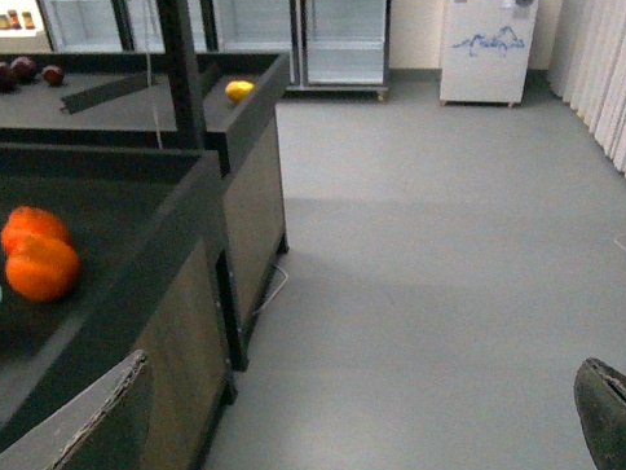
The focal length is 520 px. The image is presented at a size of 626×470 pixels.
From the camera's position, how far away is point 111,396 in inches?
3.24

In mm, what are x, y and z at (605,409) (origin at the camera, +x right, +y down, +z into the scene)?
(51, 31, 88)

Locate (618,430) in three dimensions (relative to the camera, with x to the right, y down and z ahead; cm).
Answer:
(5.2, 3.3, 8.4)

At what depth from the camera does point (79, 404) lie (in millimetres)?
81

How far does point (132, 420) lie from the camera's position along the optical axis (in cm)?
8.8

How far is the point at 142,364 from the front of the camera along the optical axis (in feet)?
0.308

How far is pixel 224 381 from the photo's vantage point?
119.0 centimetres

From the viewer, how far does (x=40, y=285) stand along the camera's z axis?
713mm

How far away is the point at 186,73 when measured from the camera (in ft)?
3.150

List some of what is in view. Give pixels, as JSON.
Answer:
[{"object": "floor", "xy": [452, 276]}, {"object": "lemon", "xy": [241, 89]}]

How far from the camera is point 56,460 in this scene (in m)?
0.069
